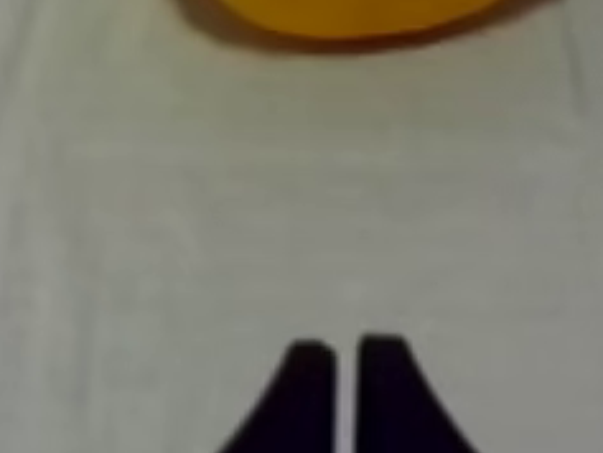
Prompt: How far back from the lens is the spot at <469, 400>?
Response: roughly 28.3 centimetres

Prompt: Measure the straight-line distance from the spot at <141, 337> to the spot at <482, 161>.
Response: roughly 12.9 centimetres

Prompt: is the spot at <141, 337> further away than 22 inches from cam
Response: no

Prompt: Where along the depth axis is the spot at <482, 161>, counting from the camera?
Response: roughly 33.5 centimetres

